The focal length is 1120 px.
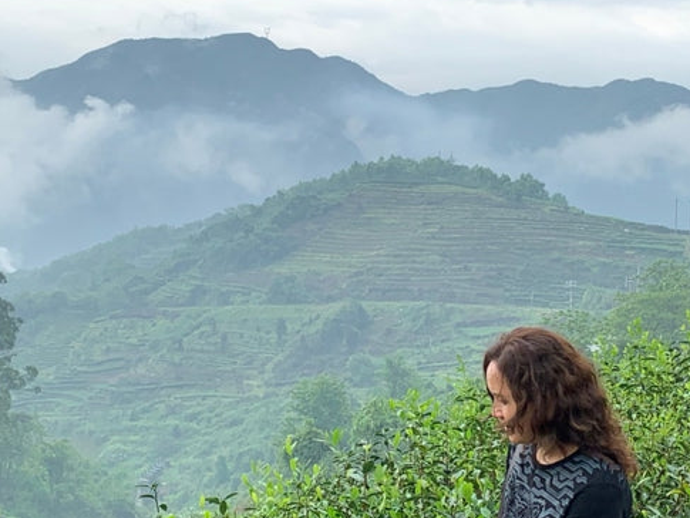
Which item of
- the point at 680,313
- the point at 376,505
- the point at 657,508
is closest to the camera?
the point at 376,505

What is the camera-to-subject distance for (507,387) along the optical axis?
1973mm

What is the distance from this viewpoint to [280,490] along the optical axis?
10.1 feet

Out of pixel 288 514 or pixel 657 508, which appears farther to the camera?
pixel 657 508

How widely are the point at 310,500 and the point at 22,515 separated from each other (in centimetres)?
6642

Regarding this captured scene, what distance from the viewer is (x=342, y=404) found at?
231ft

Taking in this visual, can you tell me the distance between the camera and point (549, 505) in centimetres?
194

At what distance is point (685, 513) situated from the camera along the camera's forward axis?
3566mm

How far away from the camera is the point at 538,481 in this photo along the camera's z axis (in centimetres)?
198

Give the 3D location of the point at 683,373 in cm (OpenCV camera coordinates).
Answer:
(147, 50, 488)

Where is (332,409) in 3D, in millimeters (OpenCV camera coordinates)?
(-785, 9194, 68996)

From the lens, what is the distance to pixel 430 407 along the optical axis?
3684mm

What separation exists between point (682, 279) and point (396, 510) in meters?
67.6

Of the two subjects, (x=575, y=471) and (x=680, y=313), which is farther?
(x=680, y=313)

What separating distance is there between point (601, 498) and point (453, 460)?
1.56m

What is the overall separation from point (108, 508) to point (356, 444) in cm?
7015

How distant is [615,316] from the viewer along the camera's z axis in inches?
2452

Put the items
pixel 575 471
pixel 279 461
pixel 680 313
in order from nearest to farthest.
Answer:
pixel 575 471, pixel 279 461, pixel 680 313

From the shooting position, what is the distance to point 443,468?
335 cm

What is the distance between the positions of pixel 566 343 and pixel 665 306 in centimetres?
6448

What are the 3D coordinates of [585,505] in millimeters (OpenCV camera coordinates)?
(404, 414, 1896)

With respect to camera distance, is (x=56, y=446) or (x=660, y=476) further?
(x=56, y=446)

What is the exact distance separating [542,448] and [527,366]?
6.0 inches
